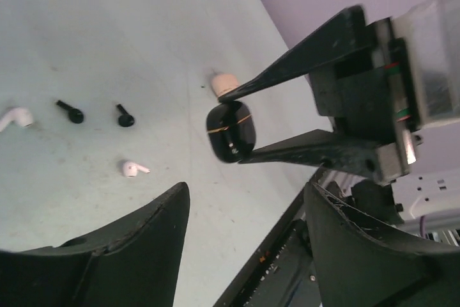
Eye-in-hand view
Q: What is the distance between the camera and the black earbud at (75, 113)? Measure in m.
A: 0.282
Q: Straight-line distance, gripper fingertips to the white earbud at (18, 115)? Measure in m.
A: 0.233
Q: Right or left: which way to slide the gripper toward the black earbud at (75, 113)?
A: left
